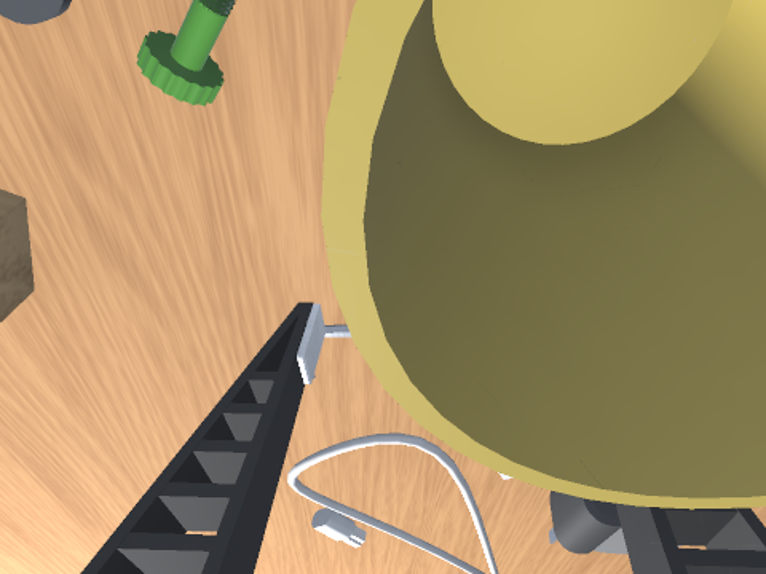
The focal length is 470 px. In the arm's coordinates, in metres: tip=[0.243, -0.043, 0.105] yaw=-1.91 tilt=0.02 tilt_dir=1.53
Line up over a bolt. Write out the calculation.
Bolt: at (187, 55)
Where the gripper would land: (449, 234)
Error right in the image ≈ -0.066 m
Error up in the image ≈ 0.061 m
Image right, in the arm's axes = (cos(yaw), sin(yaw)) = (cos(-1.91), sin(-1.91)) = (-0.333, -0.943)
Image up, in the arm's axes = (-sin(yaw), cos(yaw)) = (0.943, -0.333)
Move = error right × image right + error up × image up = -0.066 × (-0.333, -0.943) + 0.061 × (0.943, -0.333) = (0.080, 0.042) m
Goal = tip + move = (0.243, -0.043) + (0.080, 0.042) = (0.323, -0.001) m
Distance to move = √(0.080² + 0.042²) = 0.090 m
Already lined up (within 0.02 m)? 0.090 ≥ 0.02, so no
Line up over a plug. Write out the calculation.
Plug: at (581, 522)
Where the gripper would land: (449, 234)
Error right in the image ≈ 0.072 m
Error up in the image ≈ -0.147 m
Image right, in the arm's axes = (cos(yaw), sin(yaw)) = (cos(-1.91), sin(-1.91)) = (-0.333, -0.943)
Image up, in the arm's axes = (-sin(yaw), cos(yaw)) = (0.943, -0.333)
Move = error right × image right + error up × image up = 0.072 × (-0.333, -0.943) + (-0.147) × (0.943, -0.333) = (-0.163, -0.019) m
Goal = tip + move = (0.243, -0.043) + (-0.163, -0.019) = (0.080, -0.062) m
Distance to move = √((-0.163)² + (-0.019)²) = 0.164 m
Already lined up (within 0.02 m)? 0.164 ≥ 0.02, so no
